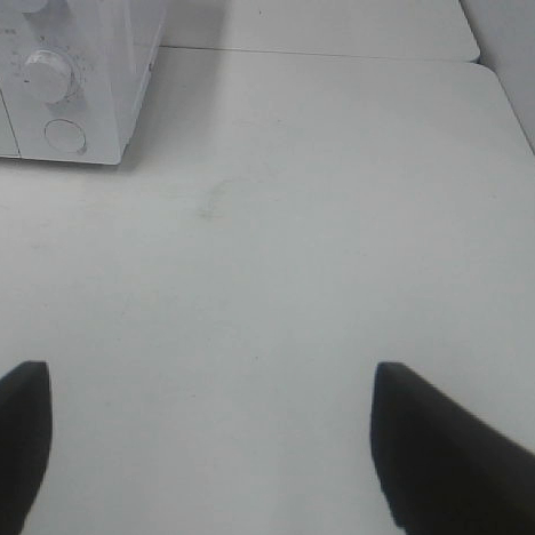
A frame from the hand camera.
To centre the microwave @ (20, 79), which direction would be counterproductive to pan, right or left? Answer in JSON.
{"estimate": "right"}
If the photo were flipped vertically, which side would the round button @ (65, 136) be on, left or right? Answer in JSON.
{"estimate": "left"}
Fill the blank with right or left so the sentence is correct for the camera view: 'The gripper is not to the ___ of the round button @ (65, 136).'
Answer in JSON.
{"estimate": "left"}
